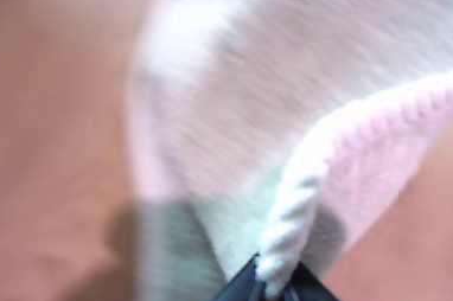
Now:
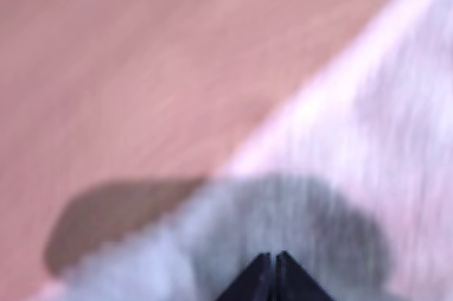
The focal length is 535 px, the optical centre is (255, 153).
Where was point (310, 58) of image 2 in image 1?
[41, 266]
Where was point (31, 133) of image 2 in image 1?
out of view
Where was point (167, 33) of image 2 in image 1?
out of view
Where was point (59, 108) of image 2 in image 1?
out of view
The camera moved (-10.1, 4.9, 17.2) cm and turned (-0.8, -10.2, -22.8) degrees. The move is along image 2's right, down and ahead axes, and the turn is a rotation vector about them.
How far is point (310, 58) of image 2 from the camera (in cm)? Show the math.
In image 1: (41, 266)
Lens distortion: small
With the camera's turn undone = (41, 266) rotated by (0.8, 10.2, 22.8) degrees = (120, 184)
Disparity in x = 120 - 310 = -190 px
Pixels from centre = 120 - 255 = -135 px
Depth = (focal length * move right - pixels from centre * move ahead) / disparity = (535 * (-10.1) - (-135) * 17.2) / (-190) = (-5403.5 - (-2322)) / (-190) = -3081.5 / (-190) = 16.2 cm
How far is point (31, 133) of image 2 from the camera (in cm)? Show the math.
In image 1: out of view, so can't triangulate
Estimated depth: about 16.8 cm
